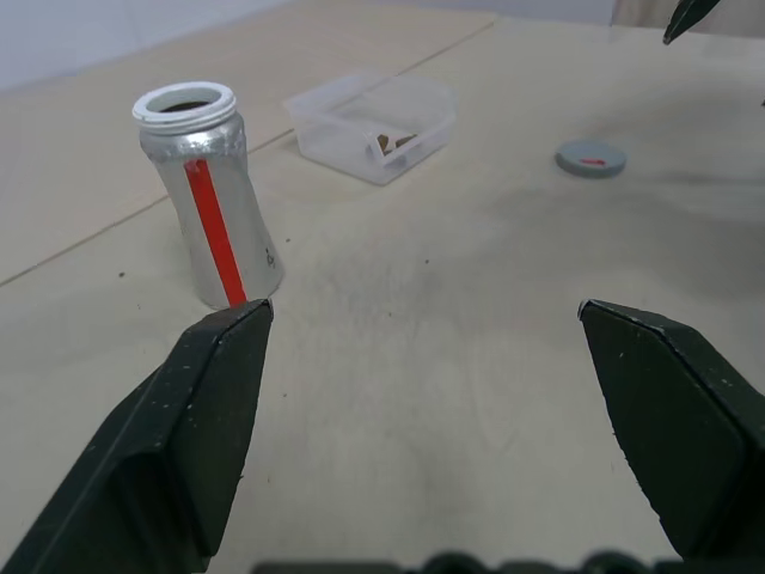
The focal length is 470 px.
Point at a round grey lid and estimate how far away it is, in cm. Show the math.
Pixel: (586, 158)
Edge pixels: (555, 159), (626, 159)
Apparent size = 626 − 555 = 71 px
Physical size ≈ 5.4 cm
Depth = focal length × physical size ÷ apparent size = 470 × 5.4 ÷ 71 = 35.7 cm
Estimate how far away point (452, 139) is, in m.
0.41
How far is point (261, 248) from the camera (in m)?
0.26
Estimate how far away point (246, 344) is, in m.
0.08
